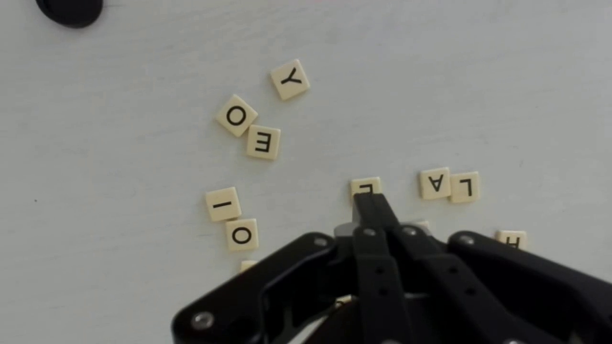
Prompt: What's the depth to the point at (373, 70) (cm)? Round it.
Response: approx. 21 centimetres

Prompt: What's the depth to the partly hidden tile at (366, 181) (cm)? Round it.
Response: approx. 22 centimetres

Prompt: Estimate the distance between the camera and the point at (17, 179). [cm] Round it.
Response: approx. 20 centimetres

Prompt: What depth would a depth sensor at the camera report for the point at (347, 33) (cm)? Round it.
Response: approx. 21 centimetres

Prompt: How far back from the lens is the point at (175, 103) (cm)? Round it.
Response: approx. 20 centimetres

Prompt: How far away from the viewer does the point at (60, 37) sit (cm)? Round it.
Response: approx. 19 centimetres

